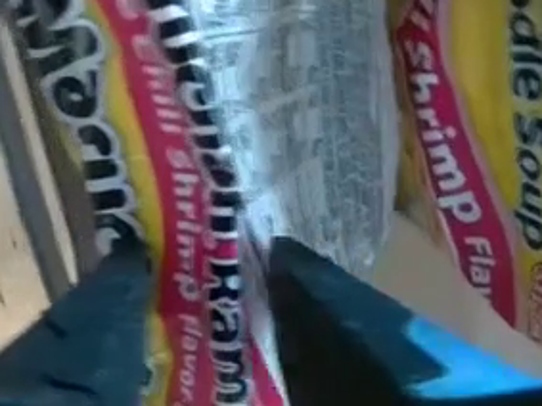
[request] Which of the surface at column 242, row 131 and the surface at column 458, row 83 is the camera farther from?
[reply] Farther: the surface at column 458, row 83
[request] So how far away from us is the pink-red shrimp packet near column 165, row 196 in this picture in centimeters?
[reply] I'd say 9.3 cm.
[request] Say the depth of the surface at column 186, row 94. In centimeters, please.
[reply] 8.7 cm from the camera.
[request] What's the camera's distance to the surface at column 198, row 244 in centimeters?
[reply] Depth: 9.6 cm.
